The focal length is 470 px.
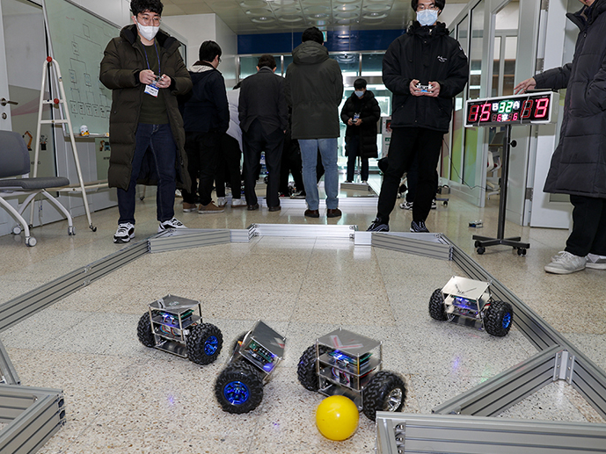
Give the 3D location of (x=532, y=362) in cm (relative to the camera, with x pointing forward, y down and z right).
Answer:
(133, 39, 66)

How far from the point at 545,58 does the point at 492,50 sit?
1.44 m

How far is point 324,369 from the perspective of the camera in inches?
47.7

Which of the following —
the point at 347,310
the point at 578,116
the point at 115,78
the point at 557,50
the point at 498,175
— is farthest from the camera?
the point at 498,175

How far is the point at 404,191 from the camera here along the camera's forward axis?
609 cm

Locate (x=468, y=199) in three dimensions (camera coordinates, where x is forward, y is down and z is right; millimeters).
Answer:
(5766, -338, 2050)

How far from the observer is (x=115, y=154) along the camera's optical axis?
10.0ft

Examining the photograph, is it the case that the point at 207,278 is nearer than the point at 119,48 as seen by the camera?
Yes

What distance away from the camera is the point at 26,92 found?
4.03 meters

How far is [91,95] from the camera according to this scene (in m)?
4.60

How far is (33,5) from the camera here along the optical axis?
4.02 metres

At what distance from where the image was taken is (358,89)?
20.7 feet

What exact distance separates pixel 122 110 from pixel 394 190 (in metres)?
1.88

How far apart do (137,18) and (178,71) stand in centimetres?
41

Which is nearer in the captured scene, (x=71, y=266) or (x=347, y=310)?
(x=347, y=310)

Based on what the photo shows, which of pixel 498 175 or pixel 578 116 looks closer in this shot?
pixel 578 116

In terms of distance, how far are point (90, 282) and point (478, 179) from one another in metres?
4.41

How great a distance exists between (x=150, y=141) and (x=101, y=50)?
2328mm

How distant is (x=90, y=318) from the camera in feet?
6.05

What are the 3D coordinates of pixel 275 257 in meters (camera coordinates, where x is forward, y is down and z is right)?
(2.87, 0.19, -0.17)

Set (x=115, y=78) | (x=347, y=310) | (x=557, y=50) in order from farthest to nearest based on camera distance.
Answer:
1. (x=557, y=50)
2. (x=115, y=78)
3. (x=347, y=310)

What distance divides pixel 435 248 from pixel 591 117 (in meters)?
1.07

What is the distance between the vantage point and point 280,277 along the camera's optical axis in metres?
2.41
